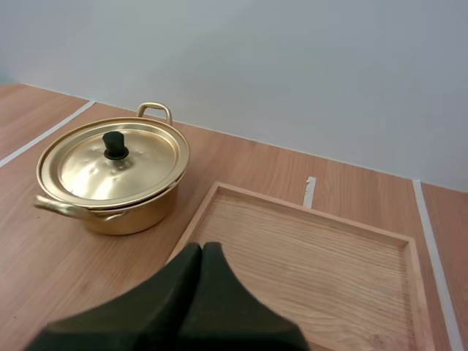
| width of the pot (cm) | 17 |
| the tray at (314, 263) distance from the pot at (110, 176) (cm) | 25 |
